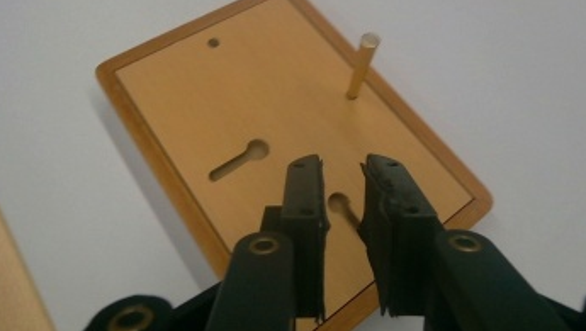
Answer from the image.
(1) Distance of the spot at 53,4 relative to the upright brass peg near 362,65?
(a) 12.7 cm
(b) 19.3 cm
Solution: (b)
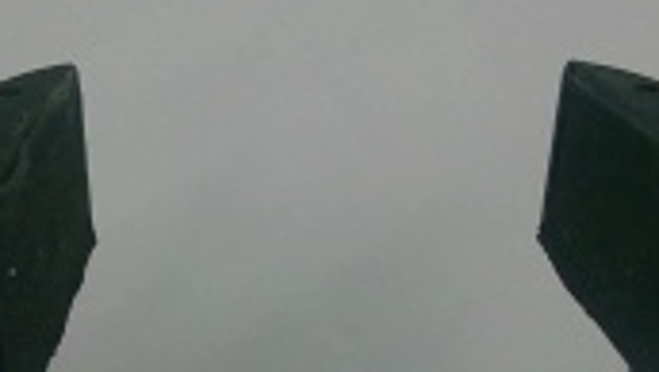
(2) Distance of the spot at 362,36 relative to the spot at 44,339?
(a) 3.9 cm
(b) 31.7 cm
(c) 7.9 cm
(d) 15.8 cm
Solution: (d)
